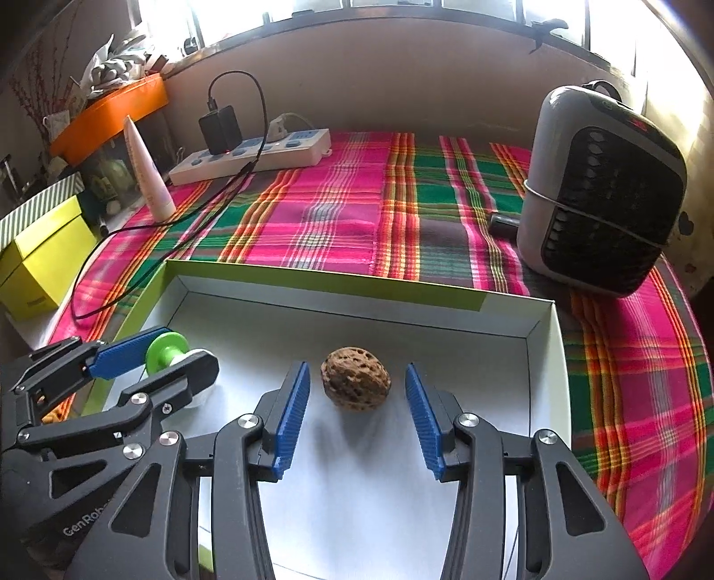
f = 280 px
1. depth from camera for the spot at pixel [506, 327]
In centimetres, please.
Its depth is about 12.9 cm.
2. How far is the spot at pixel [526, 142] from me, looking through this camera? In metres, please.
Its depth is about 0.337 m.
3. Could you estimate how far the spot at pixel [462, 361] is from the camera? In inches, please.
I'd say 5.2 in.
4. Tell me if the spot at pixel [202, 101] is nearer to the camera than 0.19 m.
nope
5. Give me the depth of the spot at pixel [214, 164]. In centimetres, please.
30.6 cm or so.
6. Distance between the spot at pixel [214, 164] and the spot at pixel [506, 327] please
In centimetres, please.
They're about 37.8 cm apart.
